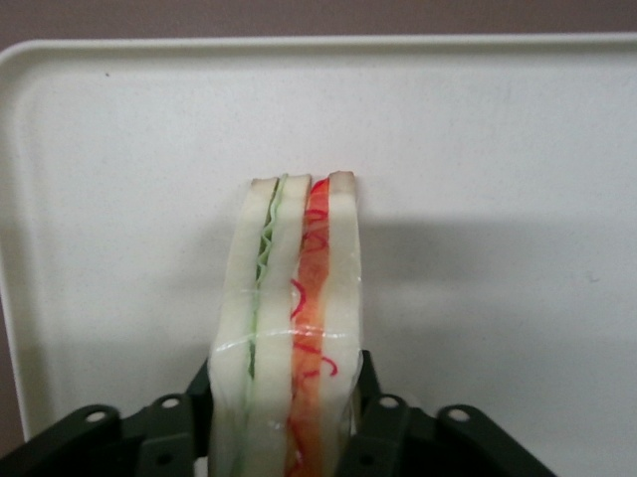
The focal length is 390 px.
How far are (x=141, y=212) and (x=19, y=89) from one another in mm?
74

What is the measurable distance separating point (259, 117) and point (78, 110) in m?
0.082

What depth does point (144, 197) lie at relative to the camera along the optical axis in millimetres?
181

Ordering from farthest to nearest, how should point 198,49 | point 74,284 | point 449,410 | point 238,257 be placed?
point 74,284, point 198,49, point 238,257, point 449,410

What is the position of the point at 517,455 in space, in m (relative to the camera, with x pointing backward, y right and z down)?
(-0.091, 0.046, 0.050)

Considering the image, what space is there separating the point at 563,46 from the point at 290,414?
0.622 feet

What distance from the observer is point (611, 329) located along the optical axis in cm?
19.5

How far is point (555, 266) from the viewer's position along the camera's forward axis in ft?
0.619

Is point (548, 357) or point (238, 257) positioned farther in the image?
point (548, 357)

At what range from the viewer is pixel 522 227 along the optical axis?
0.607ft

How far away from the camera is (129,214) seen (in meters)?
0.182

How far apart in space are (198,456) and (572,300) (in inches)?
7.21

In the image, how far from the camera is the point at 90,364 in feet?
0.640

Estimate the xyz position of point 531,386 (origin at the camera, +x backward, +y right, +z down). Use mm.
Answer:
(-200, 110, 74)

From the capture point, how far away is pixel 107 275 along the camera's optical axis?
0.187 meters

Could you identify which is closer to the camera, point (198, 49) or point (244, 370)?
point (244, 370)

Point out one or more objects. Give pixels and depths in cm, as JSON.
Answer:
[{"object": "pale tray", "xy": [497, 199], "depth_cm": 18.3}, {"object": "sandwich", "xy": [295, 318], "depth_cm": 12.1}]

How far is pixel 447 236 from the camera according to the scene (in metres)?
0.185
